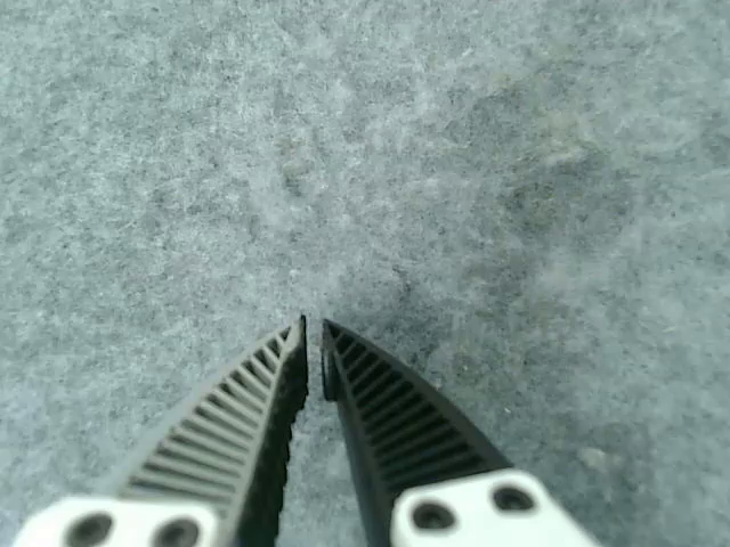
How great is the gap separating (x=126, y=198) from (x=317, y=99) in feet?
0.26

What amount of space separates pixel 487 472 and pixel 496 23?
0.554 ft

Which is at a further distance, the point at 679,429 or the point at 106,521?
the point at 679,429

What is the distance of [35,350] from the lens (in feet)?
0.60

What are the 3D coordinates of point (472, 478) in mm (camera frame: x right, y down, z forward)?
(18, 32, 83)

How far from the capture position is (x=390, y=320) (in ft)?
0.59

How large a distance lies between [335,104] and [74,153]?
99 millimetres

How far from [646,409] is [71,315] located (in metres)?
0.20

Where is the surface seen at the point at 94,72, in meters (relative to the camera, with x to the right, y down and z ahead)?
(-0.103, -0.078, 0.197)

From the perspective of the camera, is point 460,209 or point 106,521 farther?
point 460,209

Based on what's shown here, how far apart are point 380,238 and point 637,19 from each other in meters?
0.13

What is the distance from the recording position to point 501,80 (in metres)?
0.19

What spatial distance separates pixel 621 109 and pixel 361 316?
0.12 meters

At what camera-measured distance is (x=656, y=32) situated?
19.1 cm

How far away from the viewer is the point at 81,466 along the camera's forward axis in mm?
179

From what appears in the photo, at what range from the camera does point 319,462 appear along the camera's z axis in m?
0.18

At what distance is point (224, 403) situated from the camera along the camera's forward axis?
0.334ft

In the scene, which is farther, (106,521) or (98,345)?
(98,345)

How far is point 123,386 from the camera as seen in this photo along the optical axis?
7.16 inches

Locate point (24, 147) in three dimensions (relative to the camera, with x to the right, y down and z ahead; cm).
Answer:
(-12.7, -4.9, 19.3)

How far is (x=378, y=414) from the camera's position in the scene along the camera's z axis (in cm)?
10.0
